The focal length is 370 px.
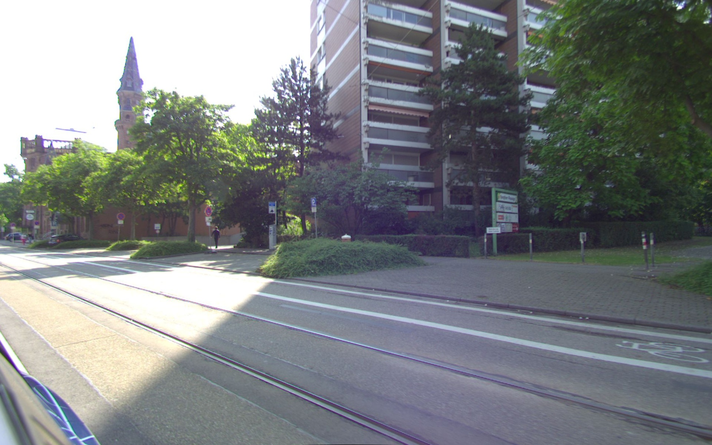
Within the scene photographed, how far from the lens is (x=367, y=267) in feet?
37.0

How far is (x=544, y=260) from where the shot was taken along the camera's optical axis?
13946 mm

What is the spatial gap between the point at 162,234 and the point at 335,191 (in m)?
34.9

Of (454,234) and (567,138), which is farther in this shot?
(567,138)

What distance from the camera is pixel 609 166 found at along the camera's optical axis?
17.0 m

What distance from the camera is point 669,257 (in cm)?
1390

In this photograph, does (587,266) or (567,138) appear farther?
(567,138)

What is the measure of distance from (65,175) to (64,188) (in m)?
1.99

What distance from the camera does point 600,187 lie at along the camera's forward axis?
17588 mm

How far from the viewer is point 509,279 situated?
10087mm

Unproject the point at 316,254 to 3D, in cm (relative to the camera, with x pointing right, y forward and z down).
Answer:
(-111, 1216, 106)

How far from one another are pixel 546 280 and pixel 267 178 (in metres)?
19.1

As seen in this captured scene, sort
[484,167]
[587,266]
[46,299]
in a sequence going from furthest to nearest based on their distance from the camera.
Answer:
[484,167]
[587,266]
[46,299]

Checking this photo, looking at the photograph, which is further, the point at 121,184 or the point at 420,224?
the point at 121,184

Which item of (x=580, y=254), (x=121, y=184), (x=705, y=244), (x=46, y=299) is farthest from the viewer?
(x=121, y=184)

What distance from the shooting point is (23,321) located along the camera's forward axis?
20.2 ft

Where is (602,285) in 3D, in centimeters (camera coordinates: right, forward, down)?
(602, 885, 150)

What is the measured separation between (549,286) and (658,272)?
3954 mm

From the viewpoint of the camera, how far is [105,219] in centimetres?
4884

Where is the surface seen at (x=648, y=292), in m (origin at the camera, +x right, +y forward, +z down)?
(6.31, 7.84, 1.46)

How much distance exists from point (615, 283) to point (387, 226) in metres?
13.2

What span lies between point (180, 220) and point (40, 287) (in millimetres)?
45394

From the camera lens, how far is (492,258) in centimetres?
1518
